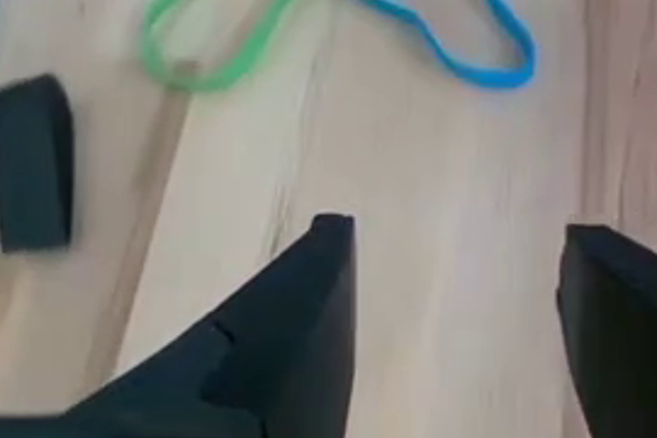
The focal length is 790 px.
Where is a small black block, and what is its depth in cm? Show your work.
Pixel: (27, 115)
Opposite edges: (28, 82), (40, 249)
Size in pixels = √((40 − 28)² + (249 − 82)²) = 167 px
Physical size ≈ 5.3 cm
Distance from the camera = focal length × physical size / size in pixels = 790 × 5.3 / 167 = 25.1 cm
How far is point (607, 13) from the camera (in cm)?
23.6
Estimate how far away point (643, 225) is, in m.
0.208
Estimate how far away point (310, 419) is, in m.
0.074
